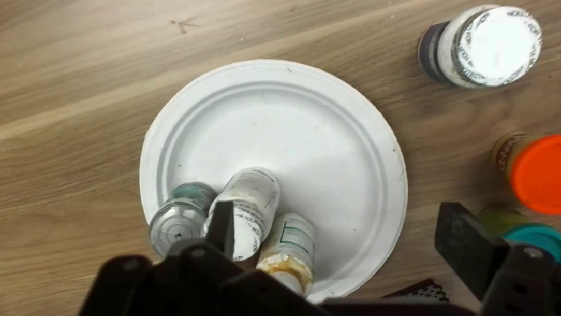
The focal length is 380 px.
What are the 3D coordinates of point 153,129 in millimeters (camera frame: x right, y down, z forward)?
(-103, -23, 304)

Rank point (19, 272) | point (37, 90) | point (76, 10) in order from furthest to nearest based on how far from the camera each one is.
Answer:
point (19, 272), point (37, 90), point (76, 10)

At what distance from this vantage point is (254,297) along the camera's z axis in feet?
0.288

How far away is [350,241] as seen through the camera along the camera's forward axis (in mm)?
325

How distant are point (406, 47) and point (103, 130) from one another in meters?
0.261

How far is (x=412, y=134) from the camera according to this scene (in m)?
0.301

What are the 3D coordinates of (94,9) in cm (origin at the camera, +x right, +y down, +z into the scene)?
(-15.2, -12.1, 30.6)

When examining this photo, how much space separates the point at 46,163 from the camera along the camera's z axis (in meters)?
0.349

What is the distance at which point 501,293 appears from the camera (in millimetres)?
92

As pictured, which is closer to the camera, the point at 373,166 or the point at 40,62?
the point at 373,166

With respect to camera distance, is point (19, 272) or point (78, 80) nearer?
point (78, 80)

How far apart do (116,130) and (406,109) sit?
245 millimetres

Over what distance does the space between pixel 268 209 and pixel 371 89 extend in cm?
12.2

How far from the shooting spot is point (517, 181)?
24.7 cm

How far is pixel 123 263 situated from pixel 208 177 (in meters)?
0.228

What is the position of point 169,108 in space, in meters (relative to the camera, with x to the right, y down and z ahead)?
(-0.088, -0.040, 0.298)

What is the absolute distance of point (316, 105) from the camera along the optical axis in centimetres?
29.5

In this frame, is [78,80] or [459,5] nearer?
[459,5]

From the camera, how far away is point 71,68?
0.321 meters

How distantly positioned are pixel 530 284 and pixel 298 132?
225mm

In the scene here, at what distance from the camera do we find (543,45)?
0.274m

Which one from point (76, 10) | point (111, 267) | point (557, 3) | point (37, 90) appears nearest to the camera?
point (111, 267)

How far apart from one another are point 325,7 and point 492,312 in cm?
24.8
